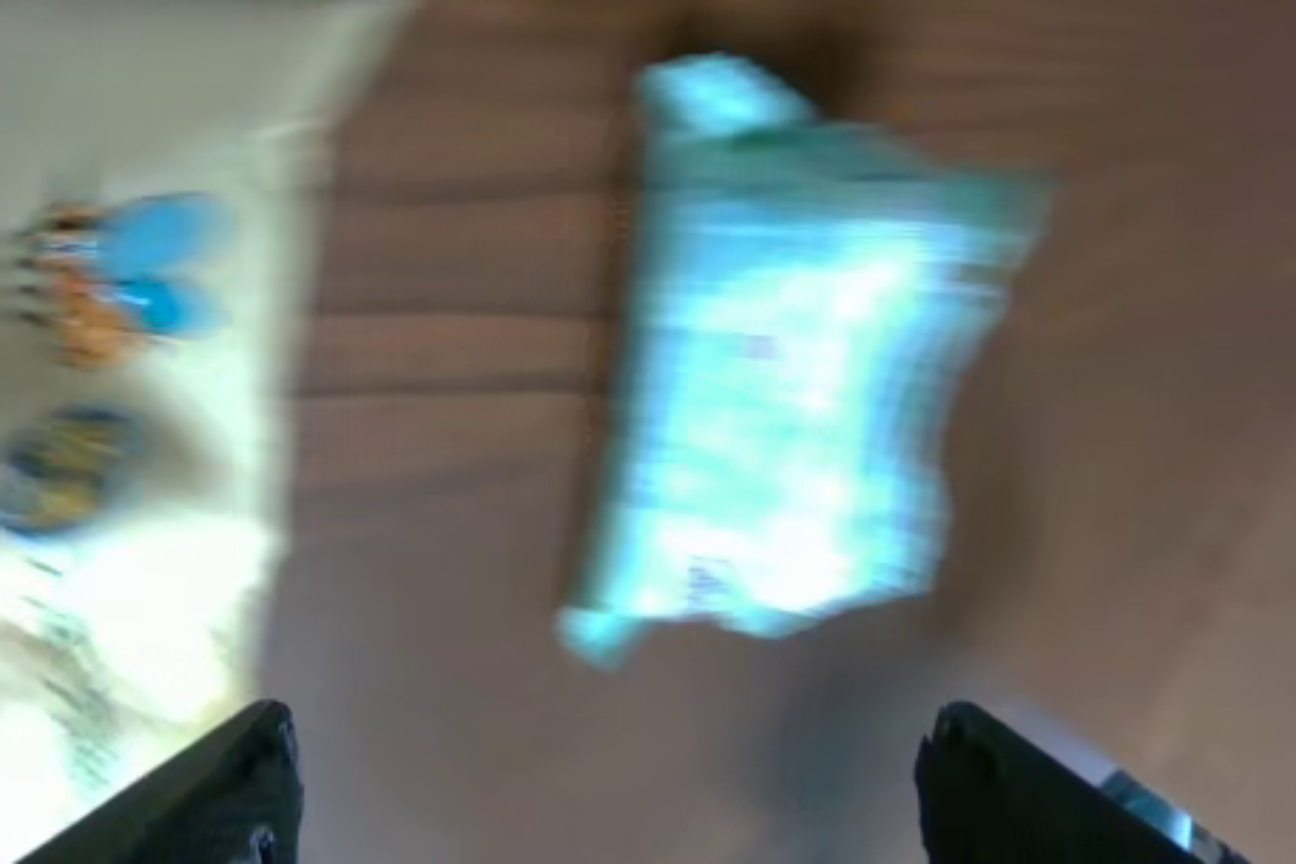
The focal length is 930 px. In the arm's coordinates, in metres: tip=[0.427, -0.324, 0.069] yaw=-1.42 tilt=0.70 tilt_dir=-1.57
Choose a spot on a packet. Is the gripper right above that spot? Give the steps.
Packet: at (828, 257)
Where the gripper would land: (294, 453)
Offset right in the picture ≈ 0.080 m
Offset up in the picture ≈ 0.024 m
Picture right, in the arm's axes = (cos(yaw), sin(yaw)) = (cos(-1.42), sin(-1.42)) = (0.150, -0.989)
Picture up, in the arm's axes = (-sin(yaw), cos(yaw)) = (0.989, 0.150)
Move = offset right · picture right + offset up · picture up = 0.080 · (0.150, -0.989) + 0.024 · (0.989, 0.150) = (0.036, -0.076) m
New position = tip + move = (0.427, -0.324) + (0.036, -0.076) = (0.463, -0.400) m
Length of the move = √(0.036² + (-0.076)²) = 0.084 m
Lined up (within 0.02 m)? 0.084 ≥ 0.02, so no
